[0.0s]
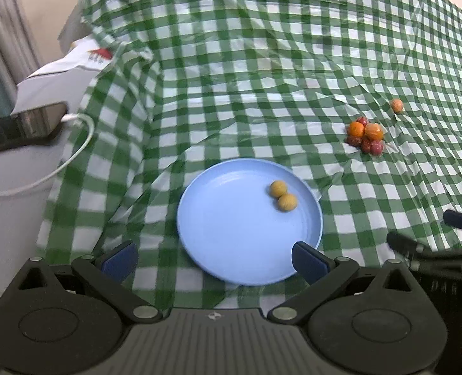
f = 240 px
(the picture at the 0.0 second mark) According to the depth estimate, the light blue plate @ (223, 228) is 32.3 centimetres from the camera.
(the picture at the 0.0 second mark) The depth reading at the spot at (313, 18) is 49.3 centimetres.
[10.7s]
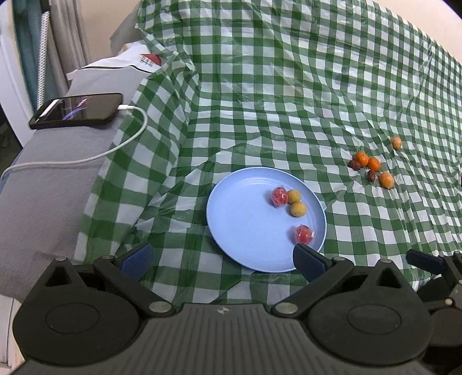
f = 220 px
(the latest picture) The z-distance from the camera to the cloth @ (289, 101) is 56.7 centimetres.
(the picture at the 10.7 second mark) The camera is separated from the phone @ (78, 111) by 24.8 centimetres.
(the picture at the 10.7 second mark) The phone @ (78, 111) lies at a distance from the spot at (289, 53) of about 54.7 centimetres.
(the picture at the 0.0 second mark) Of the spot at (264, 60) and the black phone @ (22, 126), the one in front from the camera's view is the black phone @ (22, 126).
